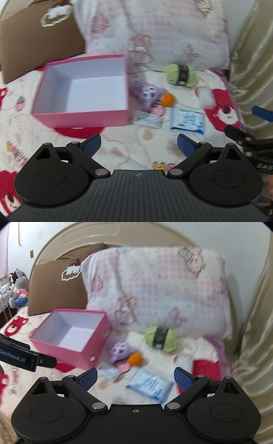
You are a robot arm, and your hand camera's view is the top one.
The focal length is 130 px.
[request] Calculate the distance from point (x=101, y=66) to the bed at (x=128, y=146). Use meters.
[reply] That's roughly 0.293 meters.
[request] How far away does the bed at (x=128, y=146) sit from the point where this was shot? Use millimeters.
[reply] That's 354 millimeters.
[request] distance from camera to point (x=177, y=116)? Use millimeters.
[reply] I'd say 412 millimeters.
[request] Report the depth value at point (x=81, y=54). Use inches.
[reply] Depth: 20.7 inches.
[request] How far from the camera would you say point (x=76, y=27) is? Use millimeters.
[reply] 419 millimeters, roughly.
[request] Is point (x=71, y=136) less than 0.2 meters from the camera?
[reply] no
